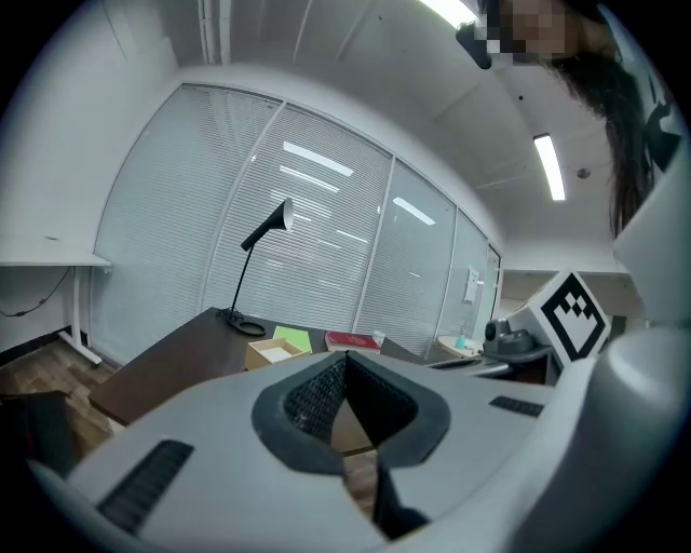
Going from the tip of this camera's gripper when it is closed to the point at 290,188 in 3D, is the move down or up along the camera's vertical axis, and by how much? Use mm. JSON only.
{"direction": "up", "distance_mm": 637}

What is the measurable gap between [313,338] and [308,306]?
303 mm

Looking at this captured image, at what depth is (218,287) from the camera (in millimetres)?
851

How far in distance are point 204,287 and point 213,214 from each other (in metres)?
0.46

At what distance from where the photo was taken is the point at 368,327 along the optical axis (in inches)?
50.46

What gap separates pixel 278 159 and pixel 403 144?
1.32 meters

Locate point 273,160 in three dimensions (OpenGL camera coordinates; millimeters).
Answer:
(-492, 790, -938)

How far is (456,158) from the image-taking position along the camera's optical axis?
1.75 meters

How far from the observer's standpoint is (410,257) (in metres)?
1.44

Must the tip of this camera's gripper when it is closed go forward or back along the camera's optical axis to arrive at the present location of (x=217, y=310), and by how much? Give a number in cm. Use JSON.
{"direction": "forward", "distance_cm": 63.7}

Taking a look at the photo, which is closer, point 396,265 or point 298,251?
point 298,251

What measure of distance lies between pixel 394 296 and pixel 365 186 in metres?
0.96

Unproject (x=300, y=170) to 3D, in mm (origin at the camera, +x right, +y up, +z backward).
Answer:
(-313, 740, -1016)

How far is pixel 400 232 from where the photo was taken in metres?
1.37

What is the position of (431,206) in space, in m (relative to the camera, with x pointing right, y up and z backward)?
(0.919, 0.724, -1.547)

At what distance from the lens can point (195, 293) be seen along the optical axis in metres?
0.80

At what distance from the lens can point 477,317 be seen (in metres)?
2.16

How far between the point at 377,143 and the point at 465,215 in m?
1.51

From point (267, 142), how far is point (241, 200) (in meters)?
0.49

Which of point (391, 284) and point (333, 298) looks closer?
point (333, 298)

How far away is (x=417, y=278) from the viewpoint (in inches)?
58.15

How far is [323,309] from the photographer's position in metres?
1.12

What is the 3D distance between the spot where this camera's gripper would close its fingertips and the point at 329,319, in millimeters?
1070

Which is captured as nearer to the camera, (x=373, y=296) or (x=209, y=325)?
(x=209, y=325)

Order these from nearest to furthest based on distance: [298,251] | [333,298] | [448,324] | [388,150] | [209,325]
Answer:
[209,325], [298,251], [333,298], [388,150], [448,324]

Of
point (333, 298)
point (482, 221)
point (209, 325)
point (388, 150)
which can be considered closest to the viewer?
point (209, 325)

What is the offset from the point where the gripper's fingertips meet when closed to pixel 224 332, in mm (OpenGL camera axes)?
(-498, -180, -442)
